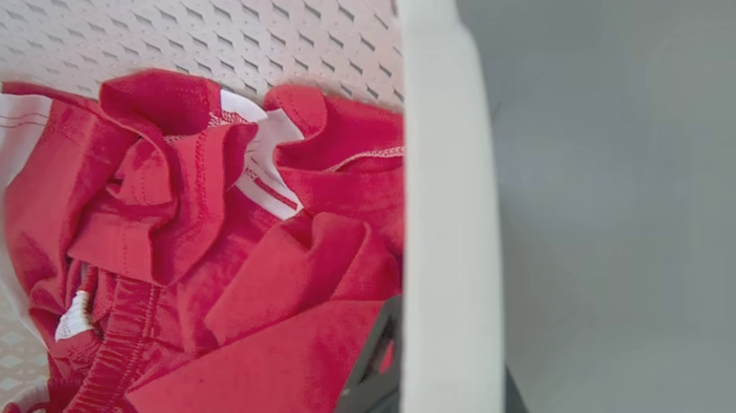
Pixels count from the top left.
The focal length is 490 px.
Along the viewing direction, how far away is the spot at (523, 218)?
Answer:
20.2 cm
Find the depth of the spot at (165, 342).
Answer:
22.9 cm
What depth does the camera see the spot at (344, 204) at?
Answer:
19.7 cm
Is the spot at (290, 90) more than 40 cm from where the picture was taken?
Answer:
no
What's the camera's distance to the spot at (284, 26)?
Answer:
17.9 cm
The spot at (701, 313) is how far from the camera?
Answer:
16.2 cm
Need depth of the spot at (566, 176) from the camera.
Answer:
19.6 cm
